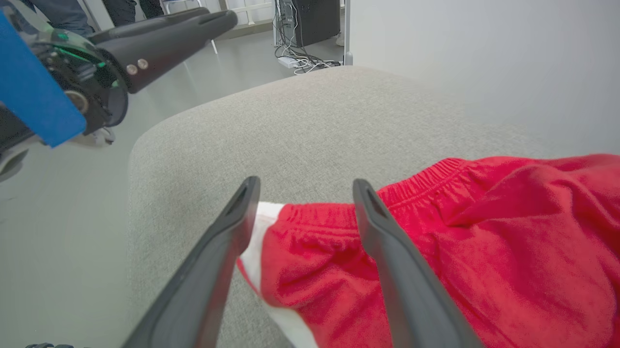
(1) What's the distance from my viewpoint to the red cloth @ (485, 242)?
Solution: 11.4 centimeters
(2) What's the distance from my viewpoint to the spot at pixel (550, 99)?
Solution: 47.5 centimeters
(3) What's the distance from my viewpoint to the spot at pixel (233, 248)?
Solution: 7.7 centimeters
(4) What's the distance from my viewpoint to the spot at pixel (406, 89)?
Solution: 40.8 centimeters
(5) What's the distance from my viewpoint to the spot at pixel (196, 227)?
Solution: 20.0 centimeters
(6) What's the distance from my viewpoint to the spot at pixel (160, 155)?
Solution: 27.9 centimeters
